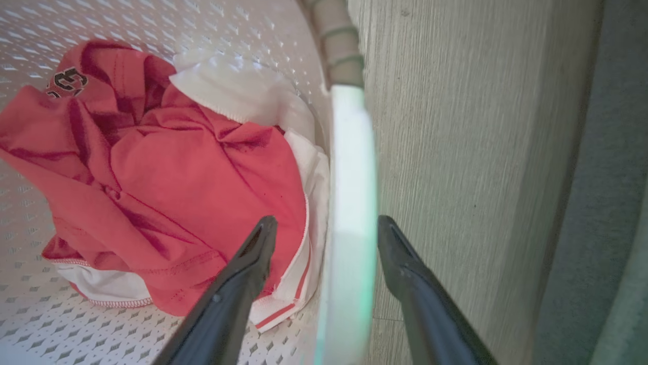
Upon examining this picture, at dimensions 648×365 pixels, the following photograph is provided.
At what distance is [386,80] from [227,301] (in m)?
0.205

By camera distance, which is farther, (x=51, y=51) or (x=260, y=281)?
(x=51, y=51)

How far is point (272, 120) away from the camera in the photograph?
0.182 meters

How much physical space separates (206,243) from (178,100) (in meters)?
0.106

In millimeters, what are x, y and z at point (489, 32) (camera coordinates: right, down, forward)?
(136, -122, 198)

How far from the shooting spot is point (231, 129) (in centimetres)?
17.5

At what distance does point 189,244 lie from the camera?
170mm

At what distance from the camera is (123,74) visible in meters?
0.167

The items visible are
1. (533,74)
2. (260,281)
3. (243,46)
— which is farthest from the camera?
(533,74)

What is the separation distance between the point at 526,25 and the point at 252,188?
0.827ft

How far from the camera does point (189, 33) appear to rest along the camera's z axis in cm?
15.5

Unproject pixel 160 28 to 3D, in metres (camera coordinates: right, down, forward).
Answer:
(-0.102, -0.096, 0.153)

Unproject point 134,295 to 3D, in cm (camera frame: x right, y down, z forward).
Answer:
(-15.7, 9.6, 20.4)

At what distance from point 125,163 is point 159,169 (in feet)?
0.086

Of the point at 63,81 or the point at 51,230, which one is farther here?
the point at 51,230

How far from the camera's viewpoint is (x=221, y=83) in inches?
6.44

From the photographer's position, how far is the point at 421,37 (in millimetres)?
207

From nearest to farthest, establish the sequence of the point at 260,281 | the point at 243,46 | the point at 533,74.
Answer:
the point at 260,281 → the point at 243,46 → the point at 533,74

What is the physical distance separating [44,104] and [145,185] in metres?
0.085

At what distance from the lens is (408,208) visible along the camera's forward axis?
22.1 centimetres

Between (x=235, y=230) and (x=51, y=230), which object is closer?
(x=235, y=230)

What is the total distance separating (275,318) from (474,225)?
0.179m

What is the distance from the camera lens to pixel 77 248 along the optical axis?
17.6 cm
